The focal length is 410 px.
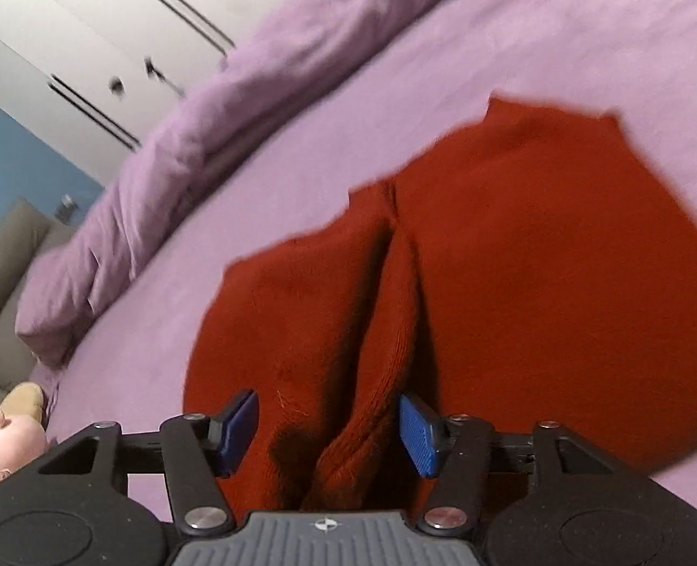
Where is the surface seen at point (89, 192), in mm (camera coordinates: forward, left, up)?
(2082, 1565, 579)

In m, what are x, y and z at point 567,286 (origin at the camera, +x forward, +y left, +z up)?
(0.135, -0.081, -0.001)

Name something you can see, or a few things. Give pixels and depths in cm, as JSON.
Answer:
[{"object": "red garment", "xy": [511, 282], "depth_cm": 15.2}]

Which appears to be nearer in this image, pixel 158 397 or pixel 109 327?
pixel 158 397

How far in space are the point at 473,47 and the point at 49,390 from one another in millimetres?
1324

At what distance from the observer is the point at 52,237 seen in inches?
60.71

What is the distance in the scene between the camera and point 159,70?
67.47 inches

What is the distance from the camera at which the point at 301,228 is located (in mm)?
394

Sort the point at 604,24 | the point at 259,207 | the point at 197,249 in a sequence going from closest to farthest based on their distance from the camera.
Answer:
the point at 604,24 < the point at 259,207 < the point at 197,249

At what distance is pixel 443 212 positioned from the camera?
7.89 inches

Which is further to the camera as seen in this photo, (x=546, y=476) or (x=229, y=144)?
(x=229, y=144)

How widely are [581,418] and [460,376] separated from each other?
1.95 inches

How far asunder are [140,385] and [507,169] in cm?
49.1

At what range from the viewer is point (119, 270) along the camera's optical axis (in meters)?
0.84

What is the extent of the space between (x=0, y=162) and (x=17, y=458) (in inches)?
79.41

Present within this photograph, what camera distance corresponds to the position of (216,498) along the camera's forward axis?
0.06 metres

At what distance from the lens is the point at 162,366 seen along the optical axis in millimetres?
455

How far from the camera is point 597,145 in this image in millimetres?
169
